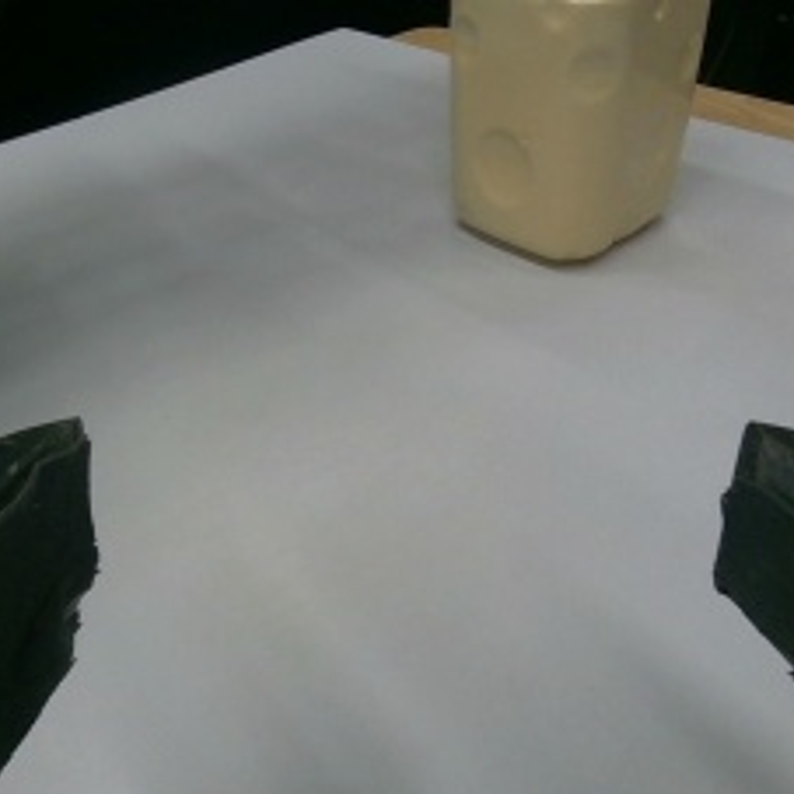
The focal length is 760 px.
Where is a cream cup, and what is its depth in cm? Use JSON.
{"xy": [575, 117], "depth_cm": 28.5}
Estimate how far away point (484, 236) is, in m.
0.36
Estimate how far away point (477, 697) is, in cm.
19.2
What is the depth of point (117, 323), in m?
0.34
